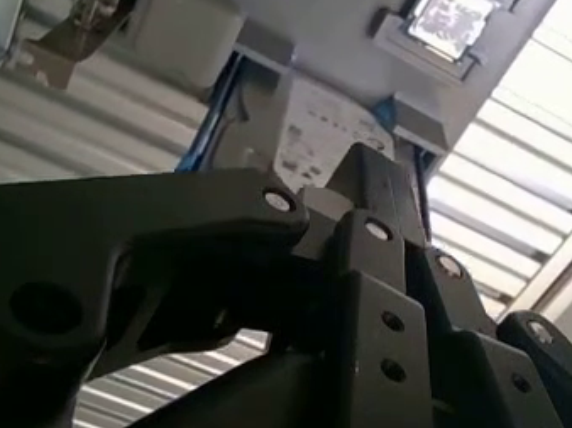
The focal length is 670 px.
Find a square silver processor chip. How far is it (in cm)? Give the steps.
Pixel: (449, 16)
Endpoints: (419, 0), (480, 36)
Span in the image = √((480 - 419)² + (36 - 0)²) = 71 px
Physical span ≈ 3.6 cm
Distance = focal length · physical span / span in the image = 670 · 3.6 / 71 = 34.0 cm
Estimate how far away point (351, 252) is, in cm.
10.7
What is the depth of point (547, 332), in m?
0.117
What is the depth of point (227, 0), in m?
0.215
